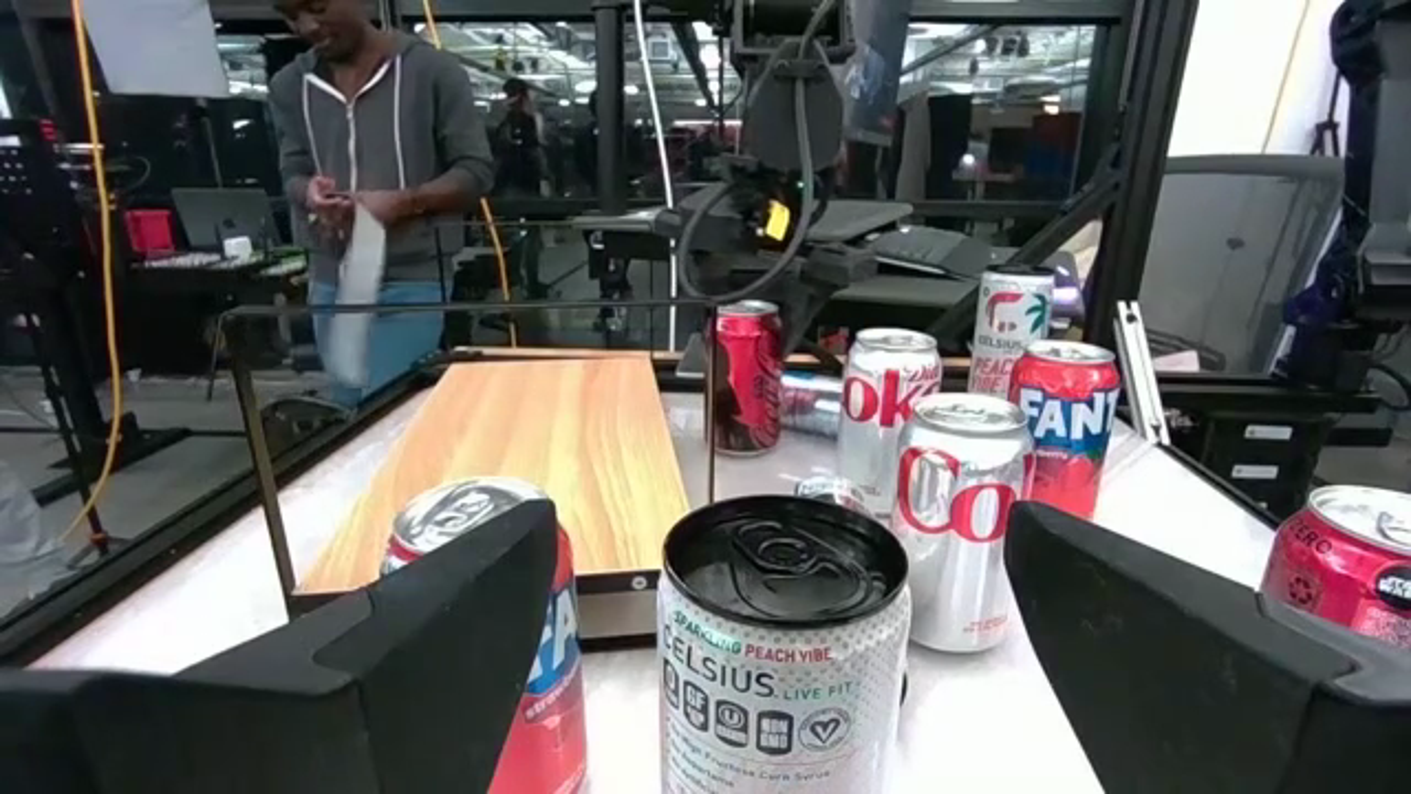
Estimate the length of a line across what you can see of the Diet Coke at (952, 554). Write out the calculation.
Real size ~ 12.6 cm
Edge pixels: (940, 650), (974, 396)
Size in pixels = sqrt((974 - 940)**2 + (650 - 396)**2) = 256 px
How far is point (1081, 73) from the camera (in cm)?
325.1
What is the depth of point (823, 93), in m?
0.44
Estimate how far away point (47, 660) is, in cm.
35.2
